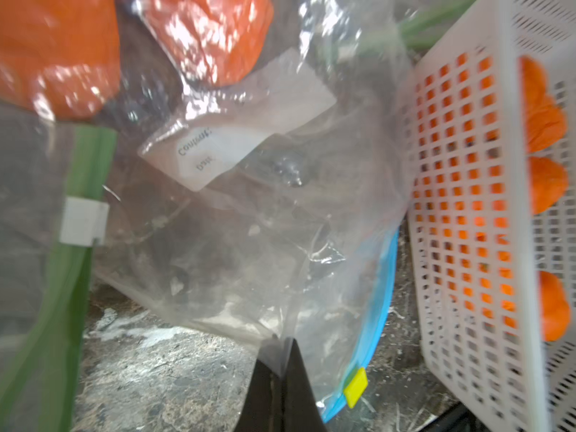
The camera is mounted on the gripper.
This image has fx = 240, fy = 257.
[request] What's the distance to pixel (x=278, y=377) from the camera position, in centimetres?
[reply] I'd estimate 7.4 centimetres.
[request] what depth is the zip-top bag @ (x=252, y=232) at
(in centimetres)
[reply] Depth: 16.9 centimetres.
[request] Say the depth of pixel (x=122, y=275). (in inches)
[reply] I'd estimate 5.4 inches.
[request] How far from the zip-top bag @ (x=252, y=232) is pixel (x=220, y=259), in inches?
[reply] Looks like 1.1 inches.
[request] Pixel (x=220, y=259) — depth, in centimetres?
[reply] Roughly 16.2 centimetres from the viewpoint.
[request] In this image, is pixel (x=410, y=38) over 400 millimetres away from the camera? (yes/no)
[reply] no
